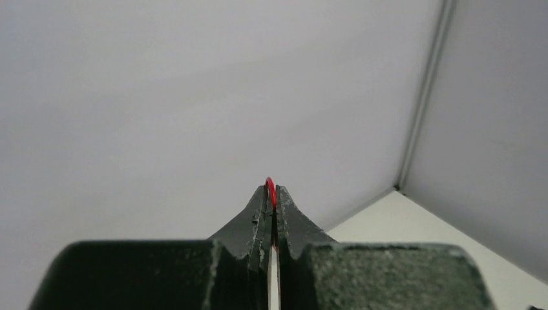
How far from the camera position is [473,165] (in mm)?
781

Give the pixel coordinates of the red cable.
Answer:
[270,187]

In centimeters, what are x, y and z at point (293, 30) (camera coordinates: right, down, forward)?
(2.6, -22.4, 49.3)

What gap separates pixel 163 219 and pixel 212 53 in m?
0.326

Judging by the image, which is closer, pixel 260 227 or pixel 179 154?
pixel 260 227

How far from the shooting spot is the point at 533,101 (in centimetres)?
62.0

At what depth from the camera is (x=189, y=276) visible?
0.031m

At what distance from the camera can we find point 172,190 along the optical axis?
20.68 inches

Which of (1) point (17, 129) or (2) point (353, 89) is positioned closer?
(1) point (17, 129)

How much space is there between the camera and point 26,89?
34.1cm

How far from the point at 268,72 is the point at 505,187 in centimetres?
70.0

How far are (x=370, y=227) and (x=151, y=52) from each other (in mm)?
758

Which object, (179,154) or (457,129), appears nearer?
(179,154)

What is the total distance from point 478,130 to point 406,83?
0.225 meters

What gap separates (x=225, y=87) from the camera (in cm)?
47.9

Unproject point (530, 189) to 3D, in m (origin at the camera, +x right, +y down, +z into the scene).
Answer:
(0.627, 0.081, 0.689)

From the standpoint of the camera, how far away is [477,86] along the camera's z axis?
70.0 cm

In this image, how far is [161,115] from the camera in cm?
44.9
